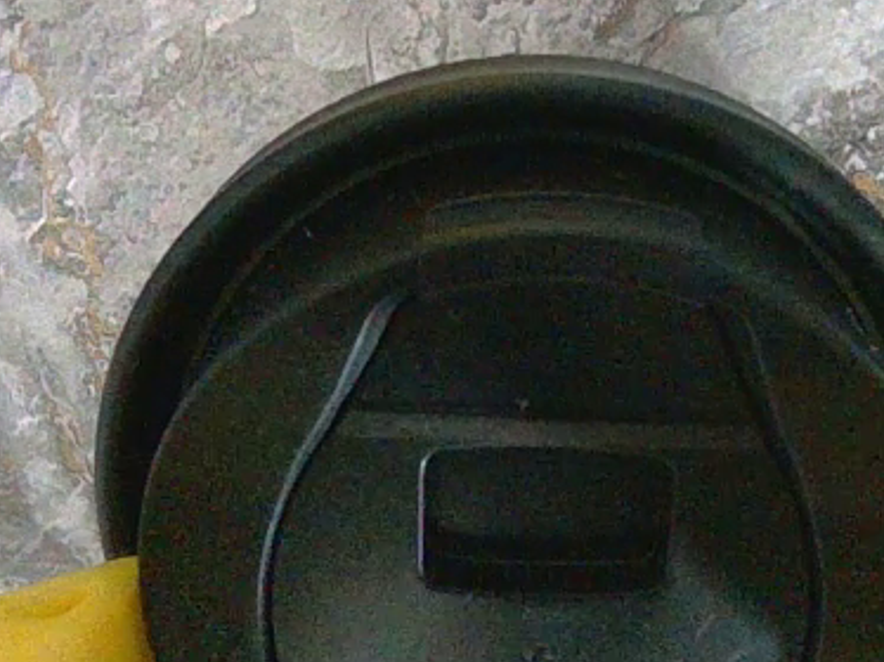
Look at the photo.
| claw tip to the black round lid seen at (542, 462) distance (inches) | 1.0 |
